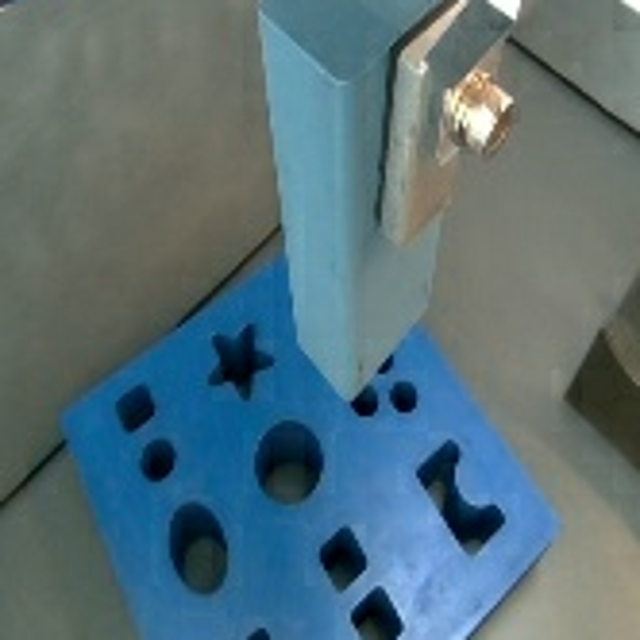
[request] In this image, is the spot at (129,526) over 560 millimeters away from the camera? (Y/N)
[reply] N.
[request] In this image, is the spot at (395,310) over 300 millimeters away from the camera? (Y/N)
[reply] N.
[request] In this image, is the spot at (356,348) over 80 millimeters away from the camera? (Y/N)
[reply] Y.
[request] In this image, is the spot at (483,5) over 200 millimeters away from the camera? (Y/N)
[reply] N.
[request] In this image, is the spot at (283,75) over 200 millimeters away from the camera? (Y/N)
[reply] N.
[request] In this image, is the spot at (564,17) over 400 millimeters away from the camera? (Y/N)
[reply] Y.
